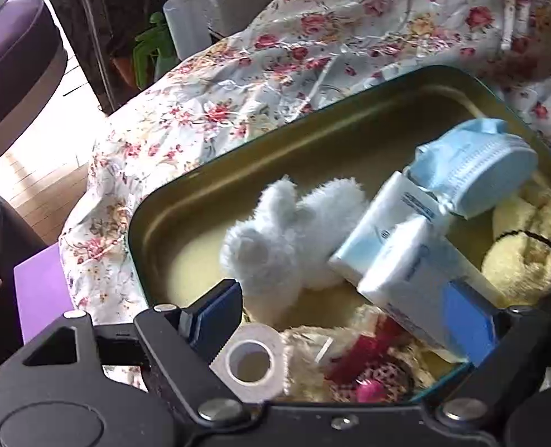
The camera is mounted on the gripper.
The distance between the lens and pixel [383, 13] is 378 mm.
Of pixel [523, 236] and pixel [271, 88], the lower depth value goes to pixel [523, 236].
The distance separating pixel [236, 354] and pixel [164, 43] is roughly 697 mm.
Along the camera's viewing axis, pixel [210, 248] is 293 mm out.
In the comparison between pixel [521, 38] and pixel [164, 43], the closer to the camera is pixel [521, 38].
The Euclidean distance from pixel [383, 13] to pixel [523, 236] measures 281 mm.
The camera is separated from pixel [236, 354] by 229 mm.
